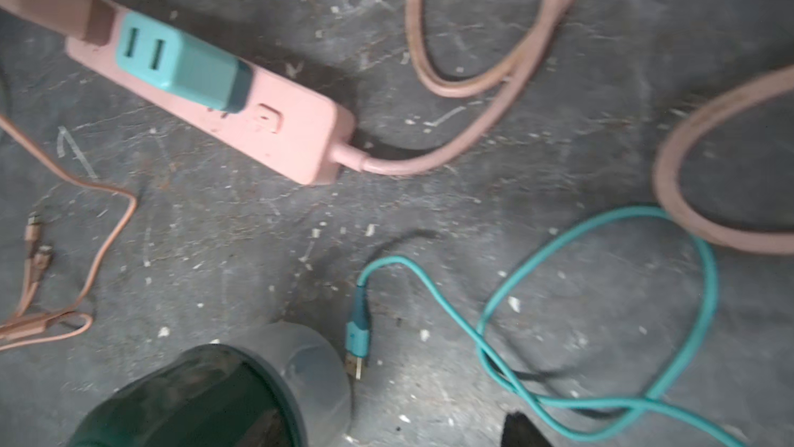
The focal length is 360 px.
Query: Is the gripper's fingertip position past the pink power strip after moving 30 centimetres forward?
Result: Yes.
Query: gripper needs to avoid the pink power strip — move left or right?
Result: Right.
Query: Getting the pink power strip to the teal plug cube at column 169, row 58 means moving it which way on screen, right or left?
Result: Left.
Query: To avoid the teal plug cube at column 169, row 58, does the gripper need to move down or up in the image?
Result: Down.
